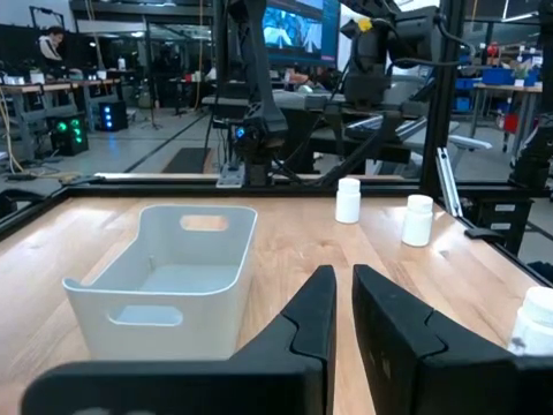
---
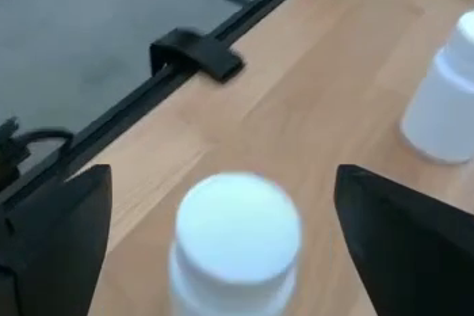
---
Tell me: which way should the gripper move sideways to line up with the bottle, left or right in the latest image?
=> right
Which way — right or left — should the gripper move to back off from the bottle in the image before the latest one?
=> left
